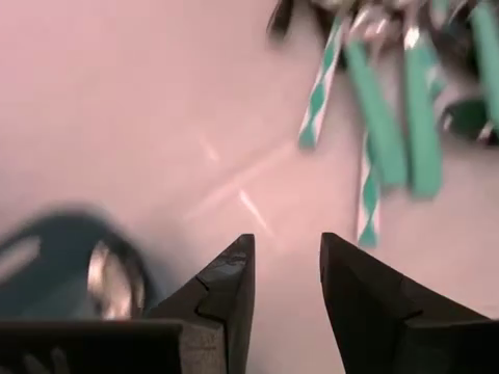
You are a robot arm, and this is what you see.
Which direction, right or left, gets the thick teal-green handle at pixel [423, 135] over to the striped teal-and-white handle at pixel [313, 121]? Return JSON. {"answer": "left"}
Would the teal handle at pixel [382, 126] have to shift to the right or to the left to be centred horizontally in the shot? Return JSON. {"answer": "left"}
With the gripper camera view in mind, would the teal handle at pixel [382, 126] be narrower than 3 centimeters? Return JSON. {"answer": true}
